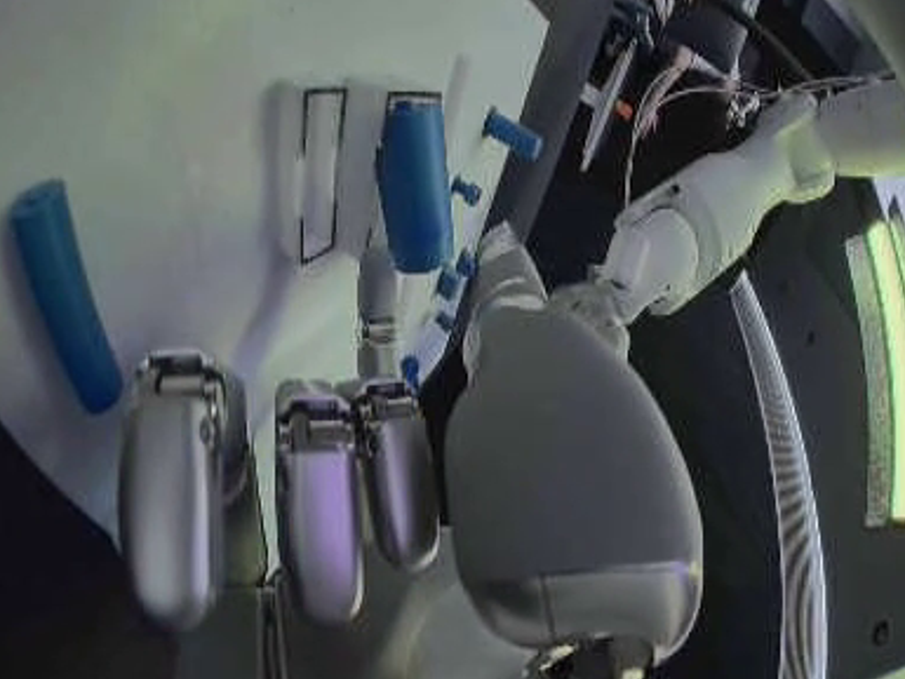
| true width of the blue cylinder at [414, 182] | 3 centimeters. |
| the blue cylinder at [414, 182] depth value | 12 centimeters. |
